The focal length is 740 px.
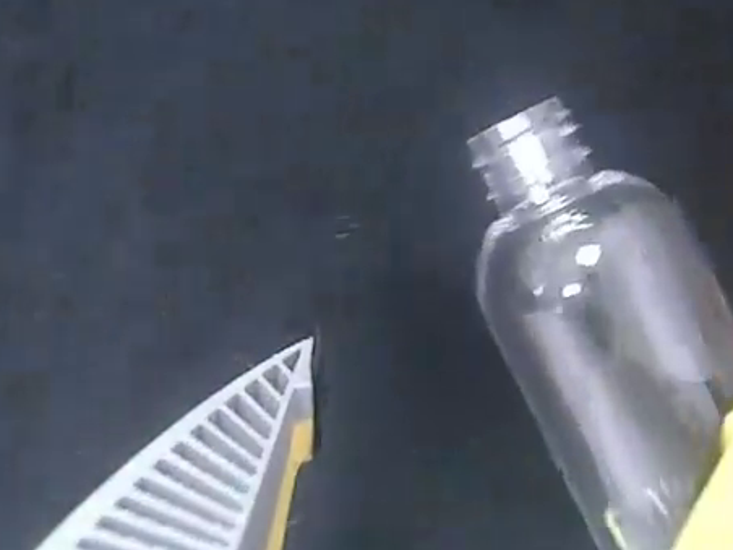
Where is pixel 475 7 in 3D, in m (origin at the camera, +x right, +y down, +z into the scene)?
(0.023, -0.057, 0.155)

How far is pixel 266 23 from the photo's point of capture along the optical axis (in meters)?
0.155

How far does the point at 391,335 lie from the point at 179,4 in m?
0.083

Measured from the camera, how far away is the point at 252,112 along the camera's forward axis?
0.157m

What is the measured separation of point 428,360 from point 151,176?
0.072 m

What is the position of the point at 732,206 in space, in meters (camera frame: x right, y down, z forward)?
(0.079, -0.015, 0.157)

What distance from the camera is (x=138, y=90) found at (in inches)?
6.22

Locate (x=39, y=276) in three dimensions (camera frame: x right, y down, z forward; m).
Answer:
(-0.070, 0.000, 0.162)

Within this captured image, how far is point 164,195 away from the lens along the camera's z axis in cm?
15.9

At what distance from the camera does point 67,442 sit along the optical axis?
164 mm

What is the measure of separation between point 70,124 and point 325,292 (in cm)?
6.5

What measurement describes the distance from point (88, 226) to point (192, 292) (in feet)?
0.086

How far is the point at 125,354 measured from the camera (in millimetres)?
162

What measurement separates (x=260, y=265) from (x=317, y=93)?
3.9 centimetres

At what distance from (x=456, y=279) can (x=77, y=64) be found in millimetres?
93

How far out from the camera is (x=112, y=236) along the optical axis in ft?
0.527

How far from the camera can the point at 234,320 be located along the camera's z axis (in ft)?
0.529

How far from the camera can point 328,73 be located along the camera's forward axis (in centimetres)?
15.6
